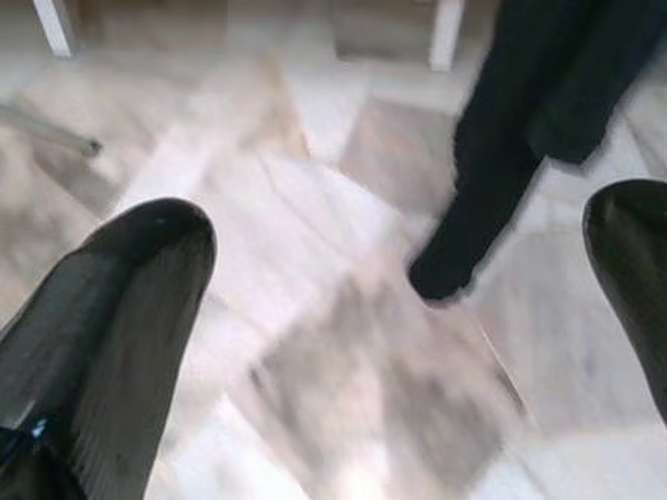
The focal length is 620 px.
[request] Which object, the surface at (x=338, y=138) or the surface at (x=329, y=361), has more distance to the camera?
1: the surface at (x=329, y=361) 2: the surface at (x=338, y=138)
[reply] 2: the surface at (x=338, y=138)
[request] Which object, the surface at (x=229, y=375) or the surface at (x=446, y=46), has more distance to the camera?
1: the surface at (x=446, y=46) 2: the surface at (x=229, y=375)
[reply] 1: the surface at (x=446, y=46)
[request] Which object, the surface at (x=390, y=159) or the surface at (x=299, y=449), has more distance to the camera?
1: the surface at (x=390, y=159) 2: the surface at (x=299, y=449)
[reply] 1: the surface at (x=390, y=159)
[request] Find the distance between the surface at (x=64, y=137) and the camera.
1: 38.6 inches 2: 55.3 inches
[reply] 1: 38.6 inches
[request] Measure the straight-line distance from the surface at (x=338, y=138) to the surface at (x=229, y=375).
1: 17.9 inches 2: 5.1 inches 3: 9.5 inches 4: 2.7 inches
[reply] 1: 17.9 inches
